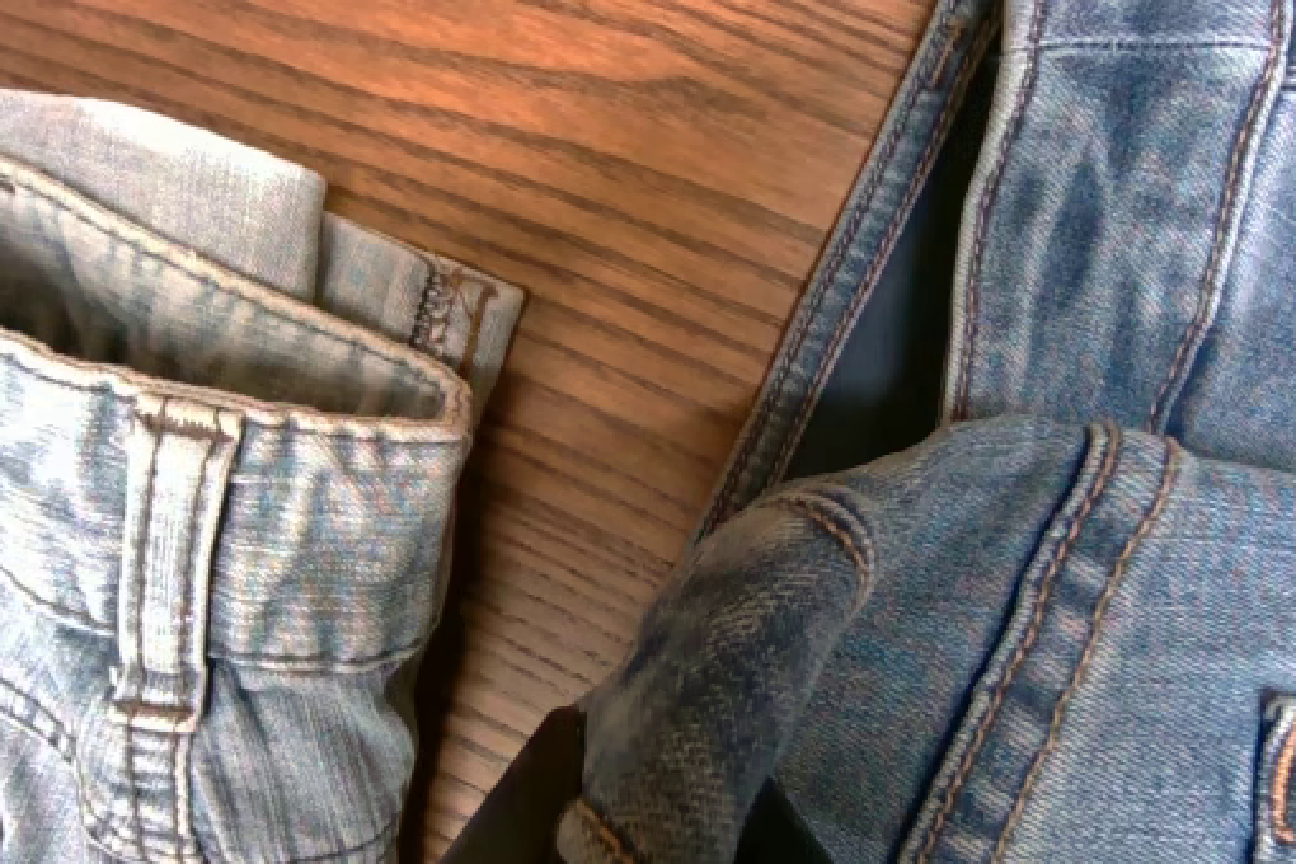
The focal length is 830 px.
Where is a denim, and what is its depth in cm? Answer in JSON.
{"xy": [148, 453], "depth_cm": 10.5}
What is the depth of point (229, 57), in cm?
16.0
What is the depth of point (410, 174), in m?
0.156
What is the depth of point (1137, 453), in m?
0.125
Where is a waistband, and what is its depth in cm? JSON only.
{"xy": [8, 418], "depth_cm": 10.7}
